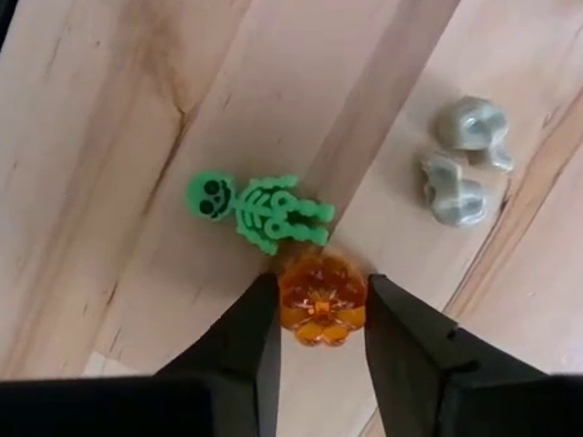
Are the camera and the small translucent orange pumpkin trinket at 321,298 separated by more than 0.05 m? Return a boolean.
True

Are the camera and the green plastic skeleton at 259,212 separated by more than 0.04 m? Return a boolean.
True

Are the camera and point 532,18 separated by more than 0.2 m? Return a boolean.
False

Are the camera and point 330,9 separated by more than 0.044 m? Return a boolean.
True

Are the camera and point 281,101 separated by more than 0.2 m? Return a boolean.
False

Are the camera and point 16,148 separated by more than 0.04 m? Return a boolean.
True

